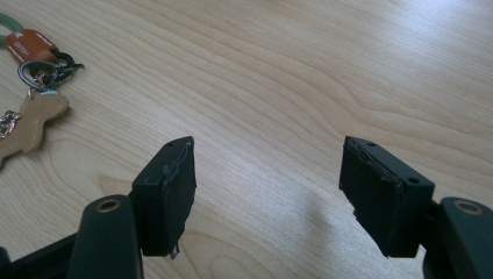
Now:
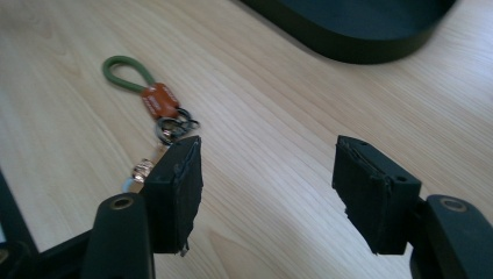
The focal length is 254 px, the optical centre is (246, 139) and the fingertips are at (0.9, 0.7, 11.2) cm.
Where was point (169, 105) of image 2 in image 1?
[42, 49]
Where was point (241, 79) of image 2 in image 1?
[134, 18]
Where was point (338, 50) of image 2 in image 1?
out of view
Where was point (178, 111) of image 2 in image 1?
[56, 55]
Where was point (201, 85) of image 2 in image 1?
[87, 29]
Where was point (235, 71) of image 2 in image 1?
[127, 11]
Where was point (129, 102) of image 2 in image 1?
out of view
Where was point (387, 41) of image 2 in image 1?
out of view
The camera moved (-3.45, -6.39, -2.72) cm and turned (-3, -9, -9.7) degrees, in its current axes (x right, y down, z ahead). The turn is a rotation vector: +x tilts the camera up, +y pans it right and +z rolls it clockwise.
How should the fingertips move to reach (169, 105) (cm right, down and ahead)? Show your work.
In image 1: (42, 49)
Lens distortion: small
With the camera's turn undone = (42, 49) rotated by (3, 9, 9.7) degrees = (114, 16)
Parallax in y = 16 - 105 = -89 px
Pixels from centre = 16 - 139 = -123 px
Depth = (focal length * move down - pixels from centre * move ahead) / parallax = (254 * (-6.39) - (-123) * (-2.72)) / (-89) = (-1623.06 - 334.56) / (-89) = -1957.62 / (-89) = 22.0 cm
Right of the camera = (x - centre x) * depth / focal length = (169 - 246) * 22.0 / 254 = -6.7 cm
Down from the camera = (y - centre y) * depth / focal length = (105 - 139) * 22.0 / 254 = -2.9 cm
From the fingertips = (right, down, depth) - fingertips = (-6.7, -2.9, 22.0) - (0.9, 0.7, 11.2) = (-7.6, -3.6, 10.8) cm
Between the fingers? no
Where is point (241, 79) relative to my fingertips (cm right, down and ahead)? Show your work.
In image 1: (134, 18)
Lens distortion: small
With the camera's turn undone = (134, 18) rotated by (3, 9, 9.7) degrees = (198, -6)
Parallax in y = -6 - 79 = -85 px
Pixels from centre = -6 - 139 = -145 px
Depth = (focal length * move down - pixels from centre * move ahead) / parallax = (254 * (-6.39) - (-145) * (-2.72)) / (-85) = (-1623.06 - 394.4) / (-85) = -2017.46 / (-85) = 23.7 cm
Right of the camera = (x - centre x) * depth / focal length = (241 - 246) * 23.7 / 254 = -0.5 cm
Down from the camera = (y - centre y) * depth / focal length = (79 - 139) * 23.7 / 254 = -5.6 cm
From the fingertips = (right, down, depth) - fingertips = (-0.5, -5.6, 23.7) - (0.9, 0.7, 11.2) = (-1.4, -6.3, 12.5) cm
Between the fingers? no
